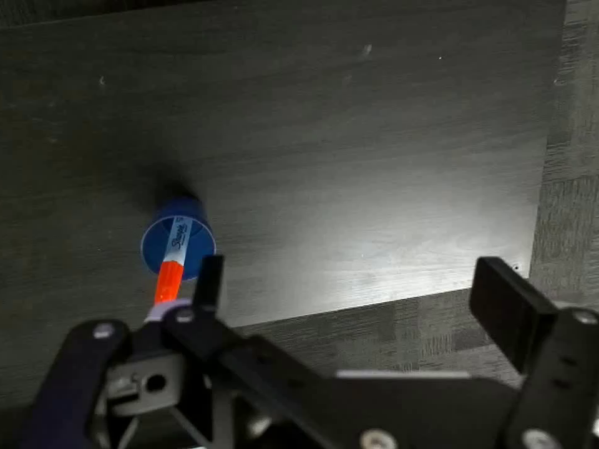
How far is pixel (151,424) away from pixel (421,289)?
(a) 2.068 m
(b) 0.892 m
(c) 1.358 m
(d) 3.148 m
(c)
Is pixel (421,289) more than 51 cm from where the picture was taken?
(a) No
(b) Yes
(b)
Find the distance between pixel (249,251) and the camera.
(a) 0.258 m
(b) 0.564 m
(b)
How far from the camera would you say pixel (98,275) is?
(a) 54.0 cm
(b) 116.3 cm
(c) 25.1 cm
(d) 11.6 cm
(a)
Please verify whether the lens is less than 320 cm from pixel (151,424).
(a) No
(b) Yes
(b)
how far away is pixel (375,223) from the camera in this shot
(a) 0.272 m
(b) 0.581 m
(b)
